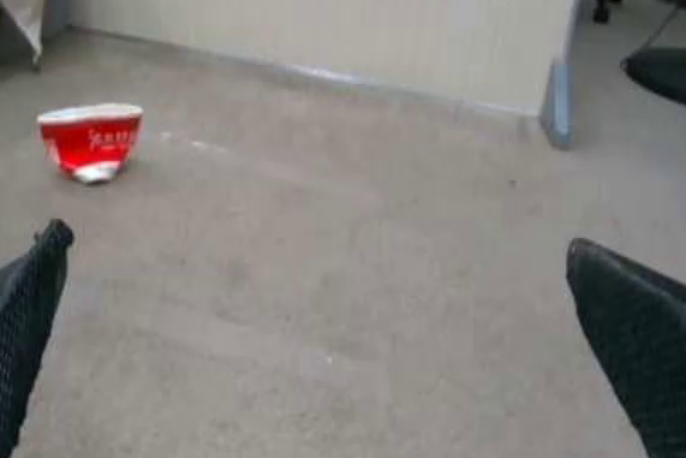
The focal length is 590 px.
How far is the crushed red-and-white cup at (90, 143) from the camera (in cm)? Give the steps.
Real size ≈ 13.6 cm
Edges: (46, 148), (136, 139)
Size in the image = √((136 − 46)² + (148 − 139)²) = 90 px
Depth = focal length × real size / size in the image = 590 × 13.6 / 90 = 89.2 cm
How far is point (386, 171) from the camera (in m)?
1.038
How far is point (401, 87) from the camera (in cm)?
136.2
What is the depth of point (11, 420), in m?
0.098
